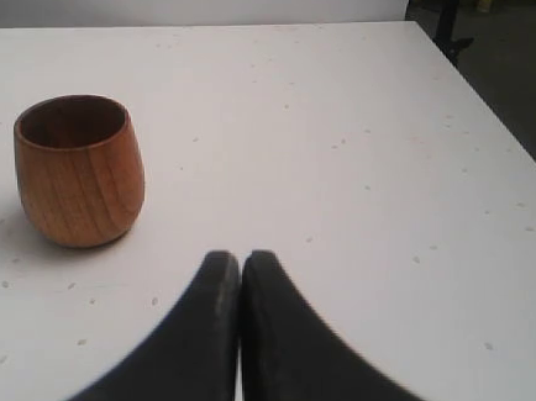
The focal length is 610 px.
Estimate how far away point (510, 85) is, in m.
2.298
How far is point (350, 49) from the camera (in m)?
0.647
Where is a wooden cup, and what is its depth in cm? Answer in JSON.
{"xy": [79, 172], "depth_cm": 33.9}
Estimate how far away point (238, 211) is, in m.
0.417
